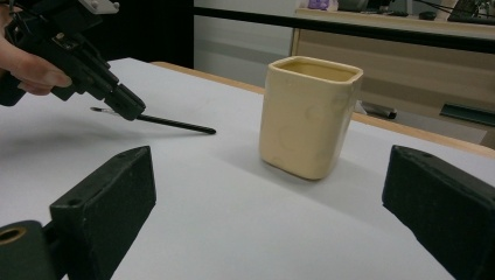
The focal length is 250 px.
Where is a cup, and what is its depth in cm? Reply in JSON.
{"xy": [312, 85], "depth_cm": 21.8}
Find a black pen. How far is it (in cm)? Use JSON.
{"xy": [143, 118], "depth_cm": 32.3}
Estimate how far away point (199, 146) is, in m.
0.315
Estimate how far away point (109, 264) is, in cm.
6.3
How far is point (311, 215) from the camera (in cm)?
22.6
